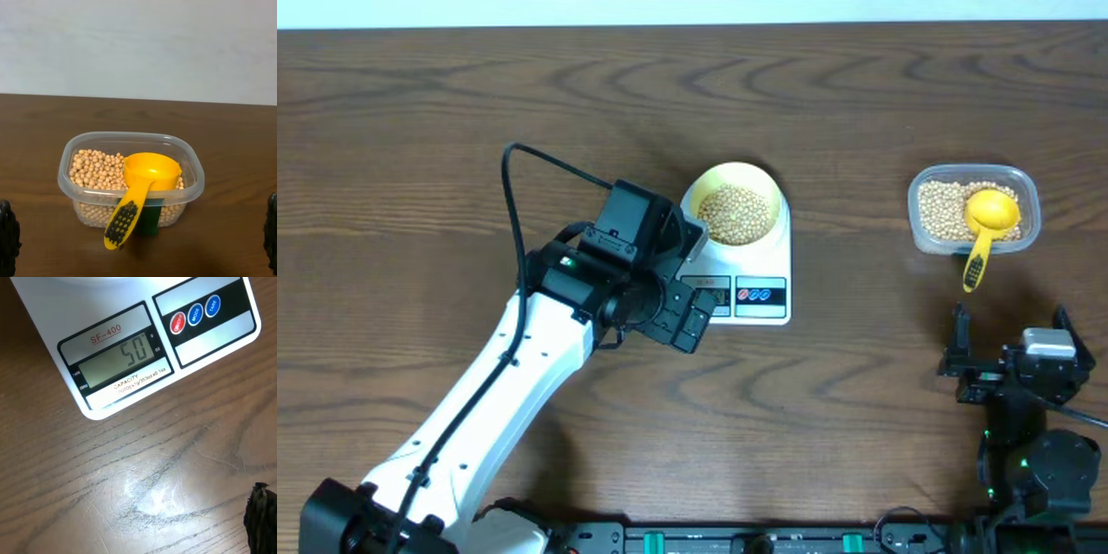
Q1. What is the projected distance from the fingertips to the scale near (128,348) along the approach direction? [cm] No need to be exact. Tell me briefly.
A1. 12 centimeters from the fingertips.

